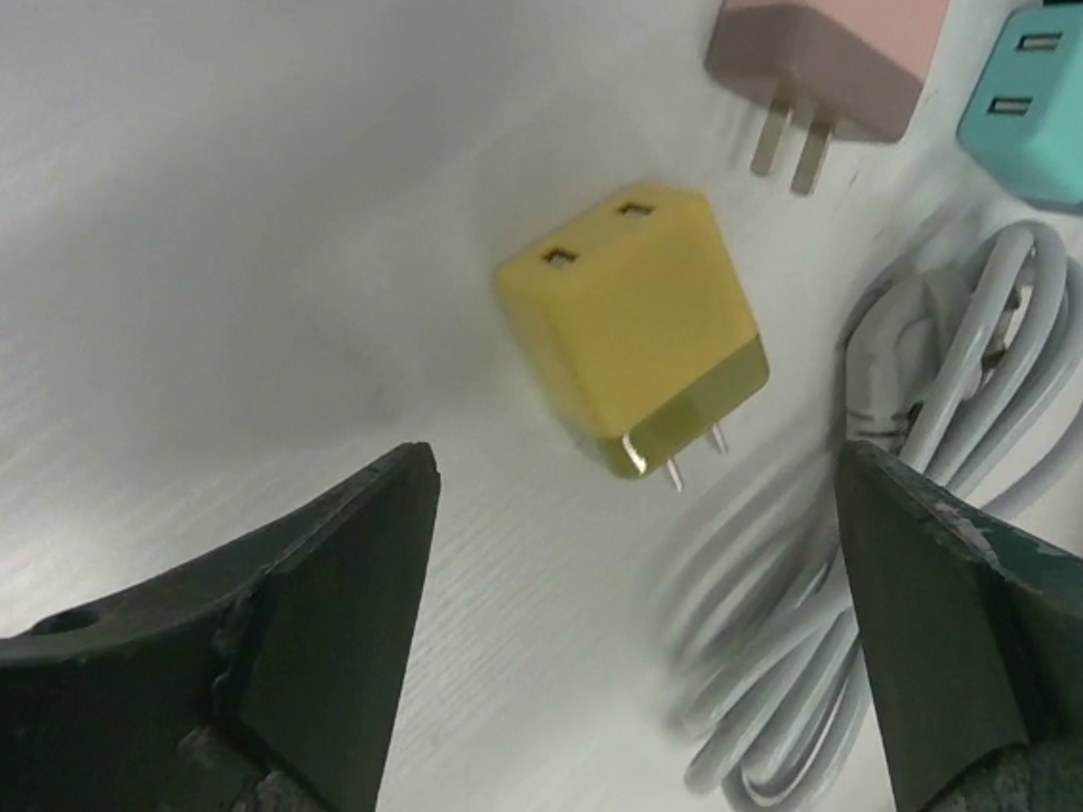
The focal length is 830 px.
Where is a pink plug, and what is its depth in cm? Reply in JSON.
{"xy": [832, 16], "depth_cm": 15.4}
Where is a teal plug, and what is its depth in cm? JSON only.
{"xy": [1062, 107], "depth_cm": 20.5}
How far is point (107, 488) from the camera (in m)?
0.132
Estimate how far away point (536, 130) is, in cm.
15.5
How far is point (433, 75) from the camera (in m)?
0.142
